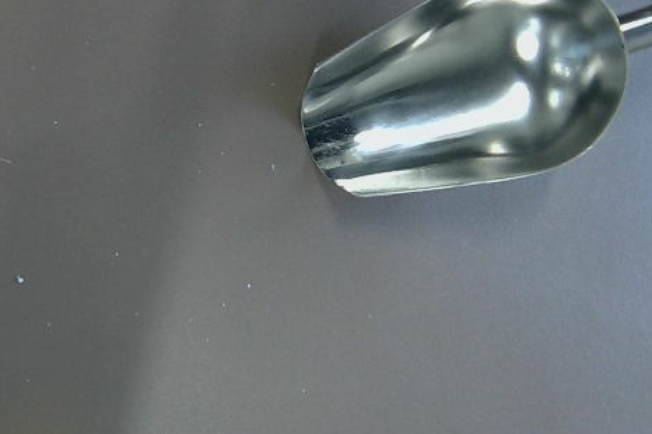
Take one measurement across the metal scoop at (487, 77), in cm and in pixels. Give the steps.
Physical span ≈ 15.1 cm
Edges: (302, 108), (627, 54)
Span in the image = sqrt((627 - 302)^2 + (108 - 54)^2) = 329 px
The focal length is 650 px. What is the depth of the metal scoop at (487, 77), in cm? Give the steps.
Depth = focal length * physical span / span in the image = 650 * 15.1 / 329 = 29.8 cm
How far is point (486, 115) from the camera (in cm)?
30.5
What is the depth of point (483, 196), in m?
0.334
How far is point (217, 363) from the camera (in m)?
0.333
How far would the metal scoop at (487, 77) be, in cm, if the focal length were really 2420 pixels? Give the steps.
Depth = focal length * physical span / span in the image = 2420 * 15.1 / 329 = 111.1 cm
